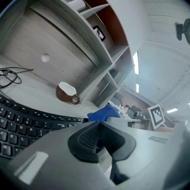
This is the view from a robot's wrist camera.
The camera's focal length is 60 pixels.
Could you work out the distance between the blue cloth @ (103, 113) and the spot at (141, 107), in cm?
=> That's roughly 545.4 centimetres.
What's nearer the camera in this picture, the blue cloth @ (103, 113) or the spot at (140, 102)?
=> The nearer one is the blue cloth @ (103, 113).
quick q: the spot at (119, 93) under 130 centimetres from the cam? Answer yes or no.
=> no
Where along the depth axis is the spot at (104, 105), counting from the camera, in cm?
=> I'd say 54.3 centimetres.
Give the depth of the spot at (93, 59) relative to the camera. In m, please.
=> Around 0.357 metres.
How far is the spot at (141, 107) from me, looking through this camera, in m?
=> Its depth is about 3.821 metres.
